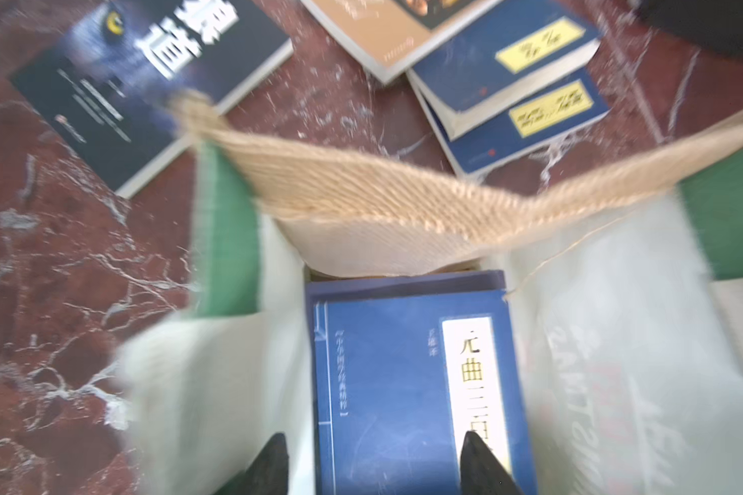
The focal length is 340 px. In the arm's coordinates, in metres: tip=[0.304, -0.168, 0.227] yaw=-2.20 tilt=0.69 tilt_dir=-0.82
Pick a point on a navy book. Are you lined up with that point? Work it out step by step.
Navy book: at (180, 34)
Where the gripper would land if it went straight down: (345, 382)
Offset right in the picture ≈ -0.154 m
Offset up in the picture ≈ 0.291 m
Picture right, in the arm's axes = (cos(yaw), sin(yaw)) = (cos(-2.20), sin(-2.20)) = (-0.589, -0.808)
Picture up, in the arm's axes = (-sin(yaw), cos(yaw)) = (0.808, -0.589)
Move = offset right × picture right + offset up × picture up = -0.154 × (-0.589, -0.808) + 0.291 × (0.808, -0.589) = (0.326, -0.047) m
Target = tip + move = (0.304, -0.168) + (0.326, -0.047) = (0.630, -0.215) m
Distance to move = √(0.326² + (-0.047)²) = 0.329 m
Lined up (within 0.02 m)? 0.329 ≥ 0.02, so no
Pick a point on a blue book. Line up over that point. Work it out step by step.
Blue book: at (527, 44)
Where the gripper would land if it went straight down: (345, 382)
Offset right in the picture ≈ 0.186 m
Offset up in the picture ≈ 0.295 m
Picture right, in the arm's axes = (cos(yaw), sin(yaw)) = (cos(-2.20), sin(-2.20)) = (-0.589, -0.808)
Picture up, in the arm's axes = (-sin(yaw), cos(yaw)) = (0.808, -0.589)
Move = offset right × picture right + offset up × picture up = 0.186 × (-0.589, -0.808) + 0.295 × (0.808, -0.589) = (0.129, -0.324) m
Target = tip + move = (0.304, -0.168) + (0.129, -0.324) = (0.433, -0.492) m
Distance to move = √(0.129² + (-0.324)²) = 0.349 m
Lined up to begin with (within 0.02 m)? 0.349 ≥ 0.02, so no
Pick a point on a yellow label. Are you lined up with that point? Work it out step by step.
Yellow label: at (564, 32)
Where the gripper would land if it went straight down: (345, 382)
Offset right in the picture ≈ 0.225 m
Offset up in the picture ≈ 0.310 m
Picture right, in the arm's axes = (cos(yaw), sin(yaw)) = (cos(-2.20), sin(-2.20)) = (-0.589, -0.808)
Picture up, in the arm's axes = (-sin(yaw), cos(yaw)) = (0.808, -0.589)
Move = offset right × picture right + offset up × picture up = 0.225 × (-0.589, -0.808) + 0.310 × (0.808, -0.589) = (0.118, -0.364) m
Target = tip + move = (0.304, -0.168) + (0.118, -0.364) = (0.422, -0.532) m
Distance to move = √(0.118² + (-0.364)²) = 0.383 m
Lined up (within 0.02 m)? 0.383 ≥ 0.02, so no
